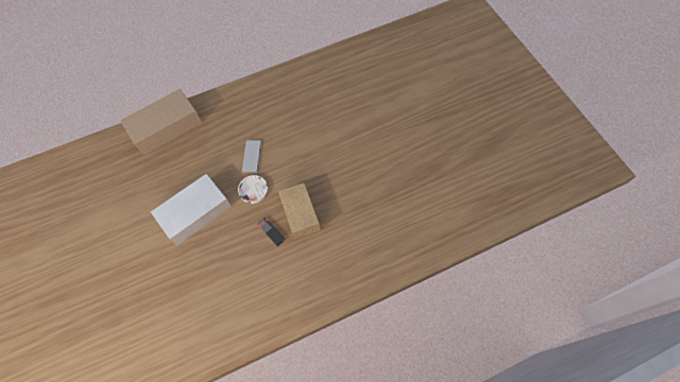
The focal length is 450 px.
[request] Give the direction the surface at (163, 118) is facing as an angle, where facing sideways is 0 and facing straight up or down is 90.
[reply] 90 degrees.
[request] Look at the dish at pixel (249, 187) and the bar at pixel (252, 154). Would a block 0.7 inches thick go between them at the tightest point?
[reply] No.
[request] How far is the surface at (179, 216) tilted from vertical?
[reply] 90 degrees.
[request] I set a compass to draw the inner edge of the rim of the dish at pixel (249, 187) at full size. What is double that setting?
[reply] 2.0 inches.
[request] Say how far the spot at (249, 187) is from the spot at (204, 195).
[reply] 3.3 inches.
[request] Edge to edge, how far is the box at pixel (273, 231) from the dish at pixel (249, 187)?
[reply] 1.3 inches.
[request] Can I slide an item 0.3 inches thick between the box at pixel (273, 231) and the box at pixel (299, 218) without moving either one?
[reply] Yes.
